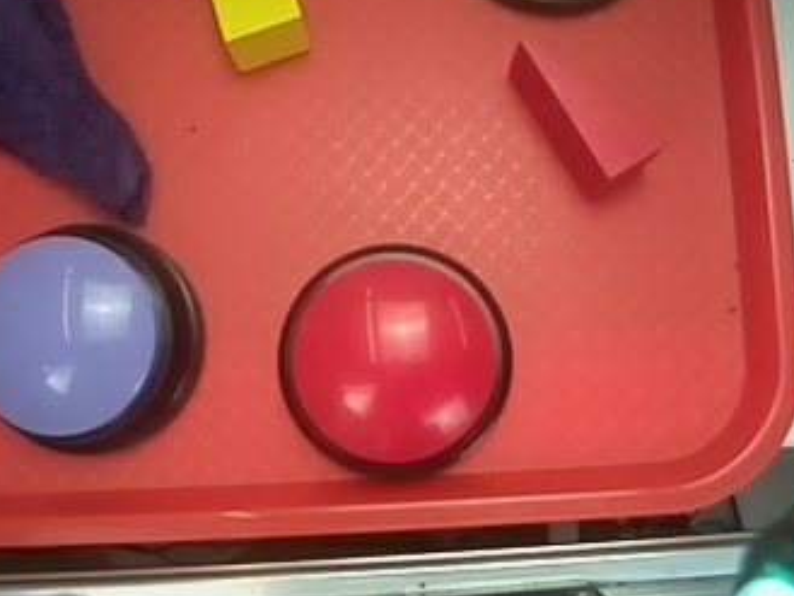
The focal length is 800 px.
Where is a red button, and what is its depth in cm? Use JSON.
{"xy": [394, 353], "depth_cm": 27.9}
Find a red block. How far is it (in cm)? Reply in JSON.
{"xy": [582, 117], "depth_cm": 29.5}
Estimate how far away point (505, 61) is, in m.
0.323
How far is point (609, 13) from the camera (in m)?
0.325
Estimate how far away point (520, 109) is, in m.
0.322
